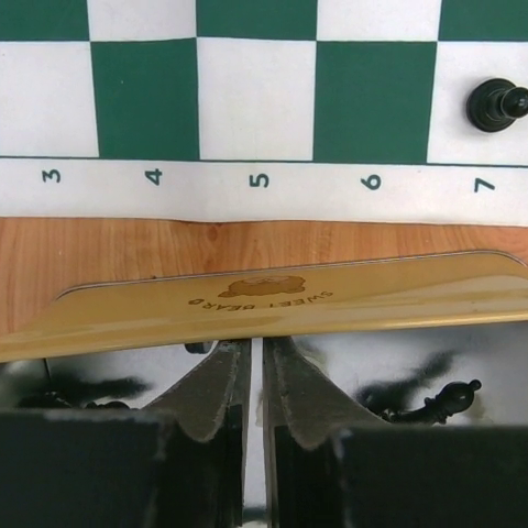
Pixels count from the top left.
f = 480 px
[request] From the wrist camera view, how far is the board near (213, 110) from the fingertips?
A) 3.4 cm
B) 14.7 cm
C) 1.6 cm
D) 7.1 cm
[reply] D
